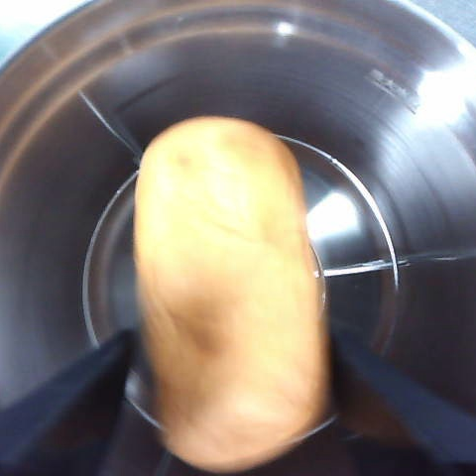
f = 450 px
From the viewpoint of this photo, the potato is 10.3 cm away.
The in-plane displacement between the gripper axis and the potato amounts to 0.0 cm to the left and 2.3 cm up.
